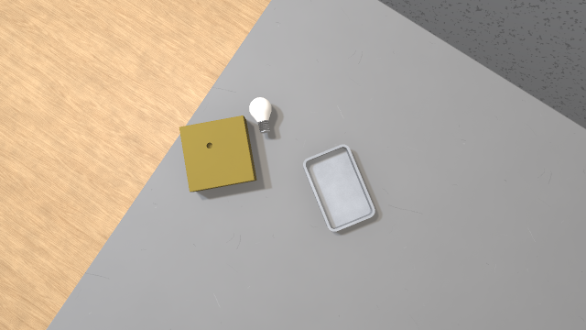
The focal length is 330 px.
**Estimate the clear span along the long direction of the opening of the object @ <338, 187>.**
8 cm

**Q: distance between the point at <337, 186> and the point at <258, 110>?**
12 cm

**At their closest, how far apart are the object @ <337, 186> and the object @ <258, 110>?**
5 cm

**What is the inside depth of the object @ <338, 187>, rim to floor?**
1 cm

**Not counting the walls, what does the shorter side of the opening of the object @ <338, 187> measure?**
5 cm

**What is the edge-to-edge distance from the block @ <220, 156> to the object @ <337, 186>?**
5 cm

